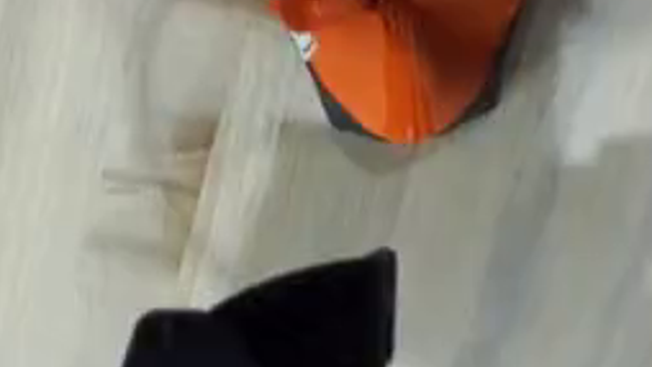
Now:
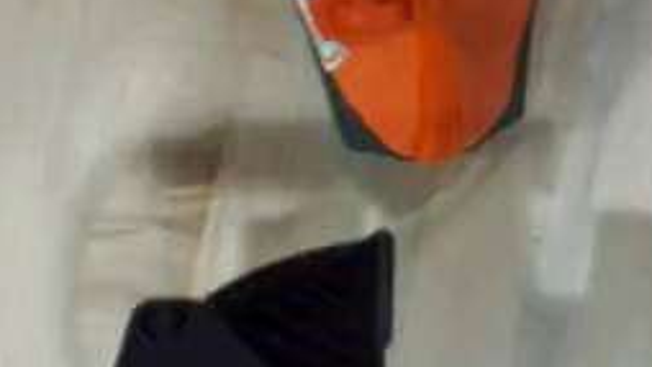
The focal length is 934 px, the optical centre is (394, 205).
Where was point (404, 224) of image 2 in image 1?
[386, 192]
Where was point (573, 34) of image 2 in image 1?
[551, 27]
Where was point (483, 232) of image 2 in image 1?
[454, 207]
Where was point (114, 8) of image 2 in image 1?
out of view
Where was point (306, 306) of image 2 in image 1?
on the gripper
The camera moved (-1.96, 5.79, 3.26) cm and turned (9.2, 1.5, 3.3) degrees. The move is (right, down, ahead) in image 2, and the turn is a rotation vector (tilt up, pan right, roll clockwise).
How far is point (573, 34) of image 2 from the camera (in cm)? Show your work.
Same point in image 1: (551, 27)
Lens distortion: small
Without the rotation = (551, 27) rotated by (-9.2, -1.5, -3.3) degrees = (517, 172)
Disparity in y = 172 - 34 = 138 px
Pixels from centre = 172 - 205 = -33 px
Depth = (focal length * move down - pixels from centre * move ahead) / disparity = (934 * 5.79 - (-33) * 3.26) / 138 = (5407.86 - (-107.58)) / 138 = 5515.44 / 138 = 40.0 cm
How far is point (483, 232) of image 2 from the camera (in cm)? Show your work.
Same point in image 1: (454, 207)
Lens distortion: small
Without the rotation = (454, 207) rotated by (-9.2, -1.5, -3.3) degrees = (434, 355)
Disparity in y = 355 - 232 = 123 px
Pixels from centre = 355 - 205 = 150 px
Depth = (focal length * move down - pixels from centre * move ahead) / disparity = (934 * 5.79 - 150 * 3.26) / 123 = (5407.86 - 489) / 123 = 4918.86 / 123 = 40.0 cm
